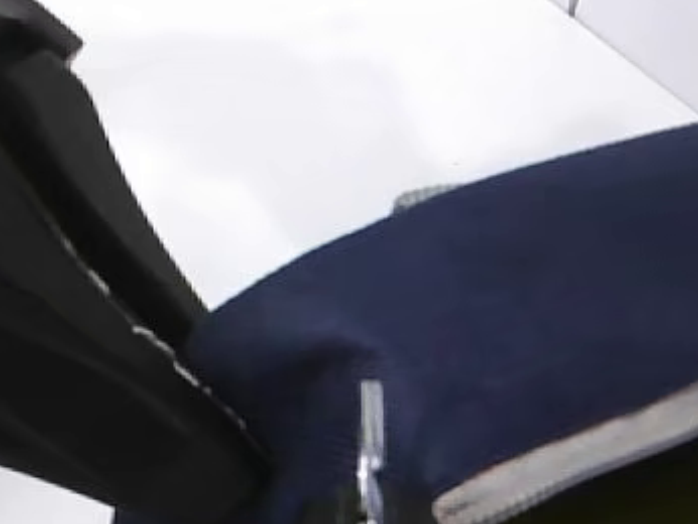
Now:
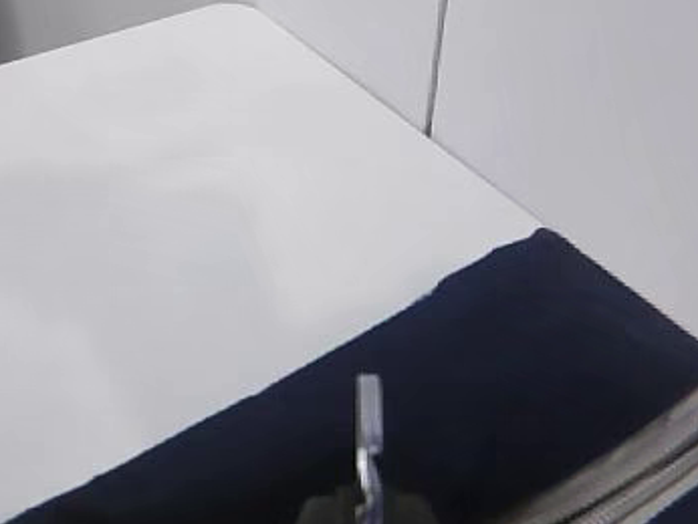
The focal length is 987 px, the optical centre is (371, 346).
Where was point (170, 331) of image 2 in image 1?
[333, 200]
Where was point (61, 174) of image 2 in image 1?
[225, 47]
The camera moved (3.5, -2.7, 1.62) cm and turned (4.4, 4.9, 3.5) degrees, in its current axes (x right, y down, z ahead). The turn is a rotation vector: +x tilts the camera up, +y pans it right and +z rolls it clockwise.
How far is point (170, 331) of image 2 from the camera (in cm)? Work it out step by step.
Same point in image 1: (333, 200)
Lens distortion: small
Corrected for the turn = (333, 200) rotated by (-4.4, -4.9, -3.5) degrees = (242, 281)
Disparity in x = 242 - 170 = 72 px
Pixels from centre = 242 - 371 = -129 px
Depth = (focal length * move right - pixels from centre * move ahead) / disparity = (987 * 3.5 - (-129) * 1.62) / 72 = (3454.5 - (-208.98)) / 72 = 3663.48 / 72 = 50.9 cm
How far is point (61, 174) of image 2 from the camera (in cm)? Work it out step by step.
Same point in image 1: (225, 47)
Lens distortion: small
Corrected for the turn = (225, 47) rotated by (-4.4, -4.9, -3.5) degrees = (125, 136)
Disparity in x = 125 - 61 = 64 px
Pixels from centre = 125 - 371 = -246 px
Depth = (focal length * move right - pixels from centre * move ahead) / disparity = (987 * 3.5 - (-246) * 1.62) / 64 = (3454.5 - (-398.52)) / 64 = 3853.02 / 64 = 60.2 cm
